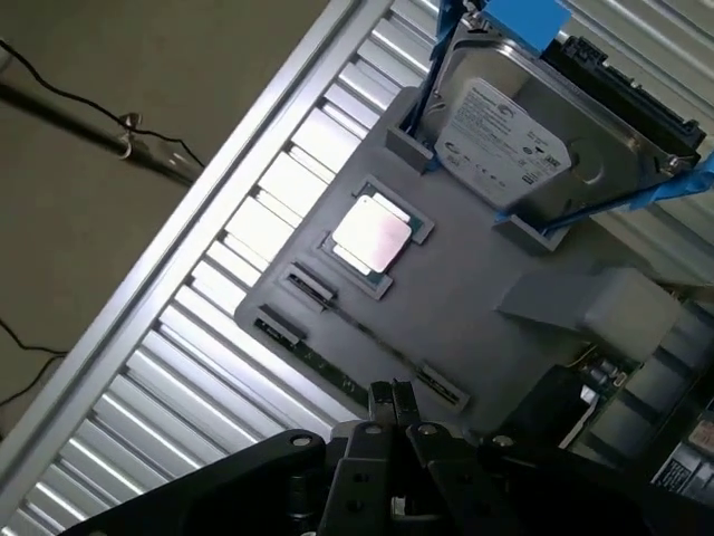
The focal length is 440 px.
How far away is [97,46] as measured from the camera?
1187 mm

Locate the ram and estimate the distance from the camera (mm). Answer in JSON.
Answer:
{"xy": [318, 360], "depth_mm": 294}

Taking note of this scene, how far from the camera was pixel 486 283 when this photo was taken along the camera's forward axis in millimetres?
301

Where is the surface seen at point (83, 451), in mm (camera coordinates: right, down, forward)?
(-196, 128, 311)

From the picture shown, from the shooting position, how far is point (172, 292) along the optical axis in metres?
0.31

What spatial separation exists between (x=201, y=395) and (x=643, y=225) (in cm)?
33.5

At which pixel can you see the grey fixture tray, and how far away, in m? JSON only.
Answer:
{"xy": [469, 280], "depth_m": 0.301}

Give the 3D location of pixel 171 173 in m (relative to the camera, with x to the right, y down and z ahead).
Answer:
(-0.260, -0.139, 0.613)

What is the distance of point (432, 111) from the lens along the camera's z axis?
0.24m

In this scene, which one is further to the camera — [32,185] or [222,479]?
[32,185]

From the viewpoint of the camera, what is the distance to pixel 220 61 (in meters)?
1.16

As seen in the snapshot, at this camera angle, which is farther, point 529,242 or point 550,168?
point 529,242

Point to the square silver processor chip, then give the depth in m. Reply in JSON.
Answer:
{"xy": [374, 233], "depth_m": 0.290}

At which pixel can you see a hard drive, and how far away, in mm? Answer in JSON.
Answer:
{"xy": [536, 134], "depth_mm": 191}

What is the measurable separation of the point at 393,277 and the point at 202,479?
0.23 metres

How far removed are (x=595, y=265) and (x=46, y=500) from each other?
1.385ft

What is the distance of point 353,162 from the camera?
0.30 m

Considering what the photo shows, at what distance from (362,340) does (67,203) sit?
47.09 inches

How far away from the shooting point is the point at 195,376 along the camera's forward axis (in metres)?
0.31

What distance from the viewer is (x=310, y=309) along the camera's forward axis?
303mm

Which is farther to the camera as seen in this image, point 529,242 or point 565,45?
point 529,242
